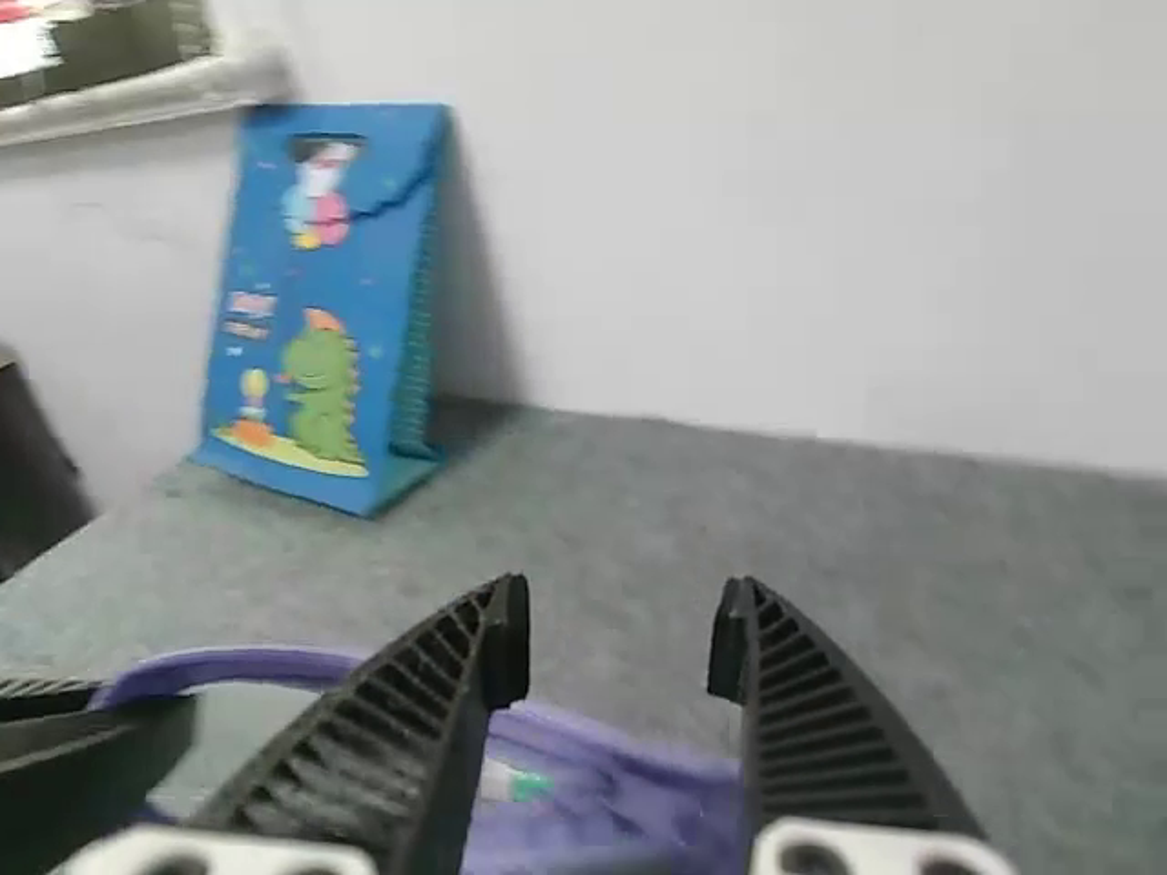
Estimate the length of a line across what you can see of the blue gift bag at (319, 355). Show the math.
Actual span ~ 27.3 cm
Edge pixels: (313, 500), (331, 105)
Apparent span = sqrt((331 - 313)**2 + (500 - 105)**2) = 395 px
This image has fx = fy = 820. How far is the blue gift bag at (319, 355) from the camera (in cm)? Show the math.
Depth = focal length * actual span / apparent span = 820 * 27.3 / 395 = 56.7 cm
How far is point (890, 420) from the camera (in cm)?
48.1
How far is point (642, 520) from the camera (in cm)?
47.7
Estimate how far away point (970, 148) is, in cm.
38.9
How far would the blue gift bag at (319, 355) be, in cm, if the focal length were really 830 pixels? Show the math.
Depth = focal length * actual span / apparent span = 830 * 27.3 / 395 = 57.4 cm
